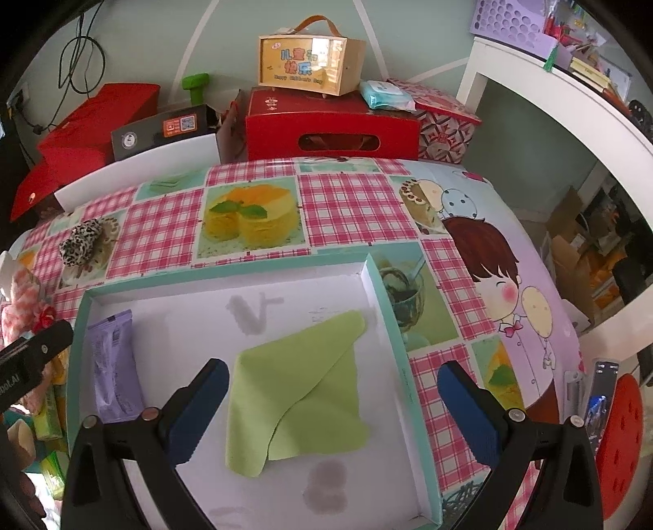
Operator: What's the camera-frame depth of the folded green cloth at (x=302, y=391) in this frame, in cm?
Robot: 16.5 cm
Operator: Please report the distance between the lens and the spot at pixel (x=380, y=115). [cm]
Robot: 37.4 cm
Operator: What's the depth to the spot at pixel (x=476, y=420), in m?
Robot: 0.068 m
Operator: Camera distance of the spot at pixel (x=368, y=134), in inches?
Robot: 15.5 in
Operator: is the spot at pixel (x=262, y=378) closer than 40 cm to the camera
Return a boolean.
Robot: true
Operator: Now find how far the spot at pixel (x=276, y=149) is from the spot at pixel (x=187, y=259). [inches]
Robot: 10.3 in
